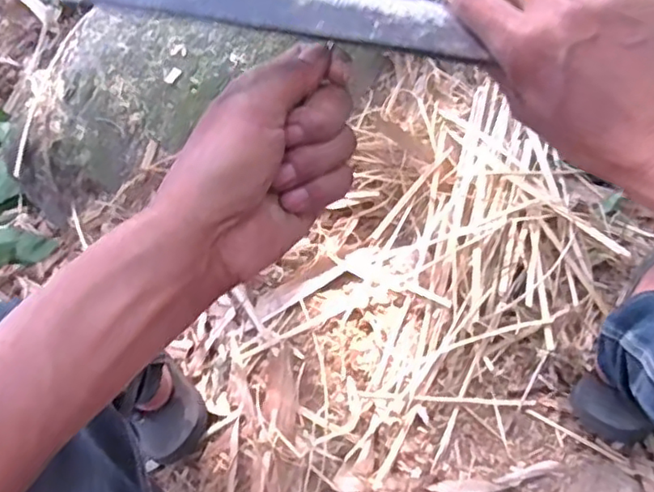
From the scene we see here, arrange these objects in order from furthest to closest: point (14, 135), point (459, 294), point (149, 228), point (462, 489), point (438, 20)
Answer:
1. point (14, 135)
2. point (459, 294)
3. point (462, 489)
4. point (438, 20)
5. point (149, 228)

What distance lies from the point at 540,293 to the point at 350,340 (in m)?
0.224

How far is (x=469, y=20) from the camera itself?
0.285 m

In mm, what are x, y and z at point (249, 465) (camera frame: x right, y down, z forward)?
(-81, 233, 685)

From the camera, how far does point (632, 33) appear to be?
25.7cm

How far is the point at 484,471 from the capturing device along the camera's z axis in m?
0.640

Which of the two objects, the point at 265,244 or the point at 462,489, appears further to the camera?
the point at 462,489

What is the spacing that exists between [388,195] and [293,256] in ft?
0.474

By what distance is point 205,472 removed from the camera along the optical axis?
2.293 feet

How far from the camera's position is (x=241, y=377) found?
0.728 m

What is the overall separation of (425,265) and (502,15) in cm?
49.2

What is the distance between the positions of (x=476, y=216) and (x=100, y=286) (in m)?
0.565

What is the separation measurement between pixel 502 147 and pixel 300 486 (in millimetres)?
478

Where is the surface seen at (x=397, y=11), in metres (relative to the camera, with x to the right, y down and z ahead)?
(0.034, -0.113, 0.290)

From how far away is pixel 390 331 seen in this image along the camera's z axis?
721 mm

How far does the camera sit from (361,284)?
75.5 centimetres

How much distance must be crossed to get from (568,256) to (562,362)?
0.436 ft

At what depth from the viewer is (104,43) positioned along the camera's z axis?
85.4 centimetres

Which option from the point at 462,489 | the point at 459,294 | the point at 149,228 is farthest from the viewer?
the point at 459,294

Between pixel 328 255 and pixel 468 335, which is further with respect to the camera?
pixel 328 255

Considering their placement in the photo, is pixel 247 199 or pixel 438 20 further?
pixel 438 20

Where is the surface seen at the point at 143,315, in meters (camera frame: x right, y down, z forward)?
(-0.075, 0.028, 0.263)

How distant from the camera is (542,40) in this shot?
0.851ft
